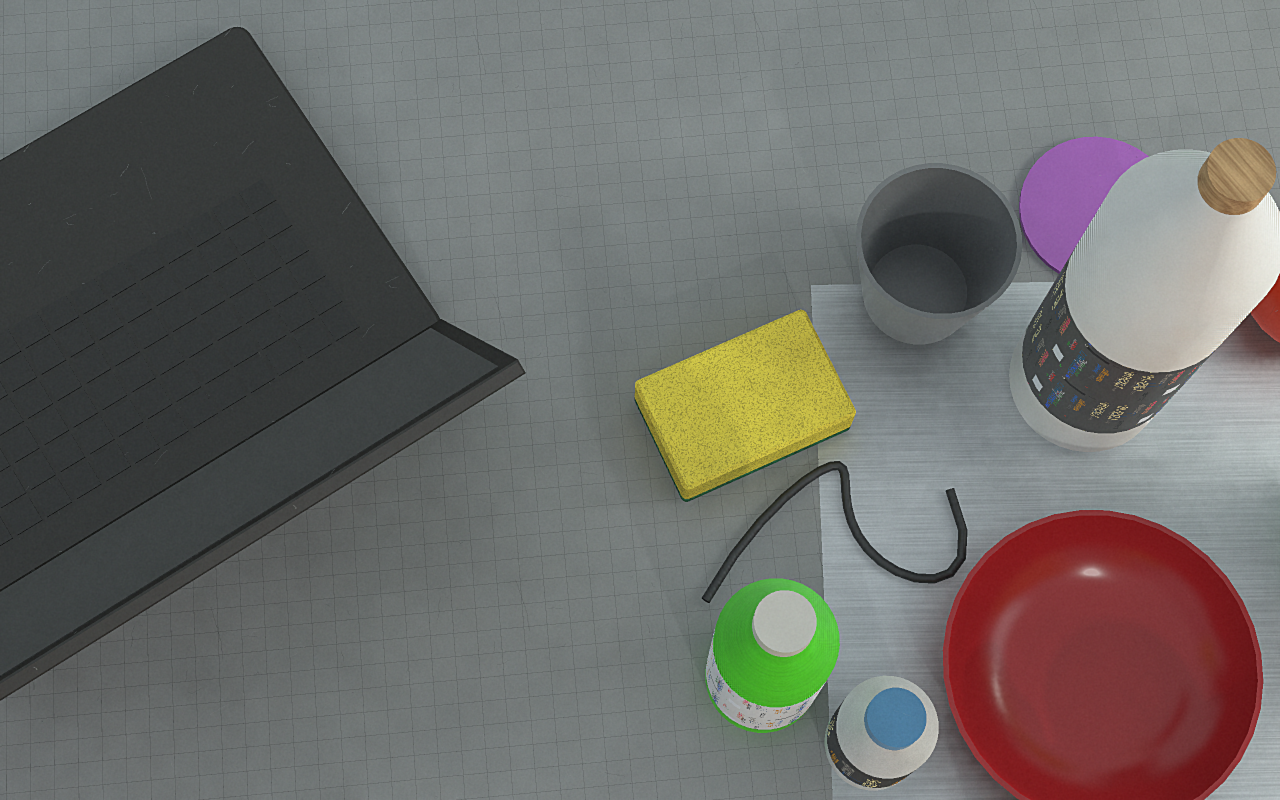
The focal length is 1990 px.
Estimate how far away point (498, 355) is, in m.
0.99
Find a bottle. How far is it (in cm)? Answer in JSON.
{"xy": [881, 733], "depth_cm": 99.9}
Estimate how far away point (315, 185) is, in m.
1.19
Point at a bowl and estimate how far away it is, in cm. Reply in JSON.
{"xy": [1102, 662], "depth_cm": 111.5}
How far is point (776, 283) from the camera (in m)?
1.18
